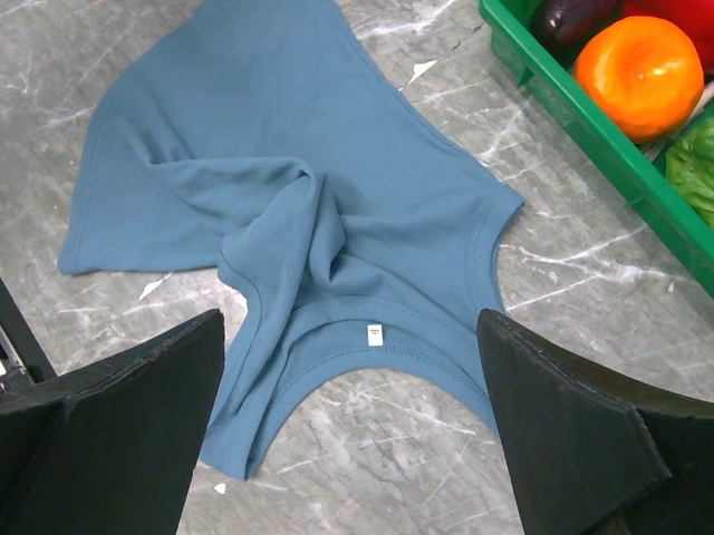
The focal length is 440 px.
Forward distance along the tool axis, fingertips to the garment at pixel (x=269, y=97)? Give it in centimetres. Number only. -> 27.6
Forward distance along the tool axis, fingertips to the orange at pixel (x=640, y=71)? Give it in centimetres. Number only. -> 20.8
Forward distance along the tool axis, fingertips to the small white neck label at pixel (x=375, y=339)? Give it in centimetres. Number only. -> 9.4
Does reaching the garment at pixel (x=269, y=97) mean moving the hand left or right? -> left
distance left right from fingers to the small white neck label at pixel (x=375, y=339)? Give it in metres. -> right by 0.012
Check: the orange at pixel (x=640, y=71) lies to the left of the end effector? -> No
